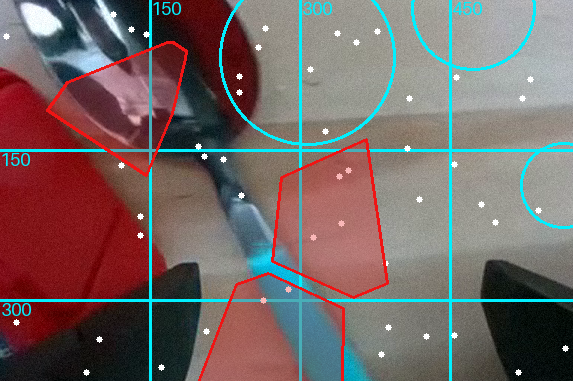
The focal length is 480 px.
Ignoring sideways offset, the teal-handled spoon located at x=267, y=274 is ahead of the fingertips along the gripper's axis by 1.9cm.
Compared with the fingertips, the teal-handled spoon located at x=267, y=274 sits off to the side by 1.9cm to the left.
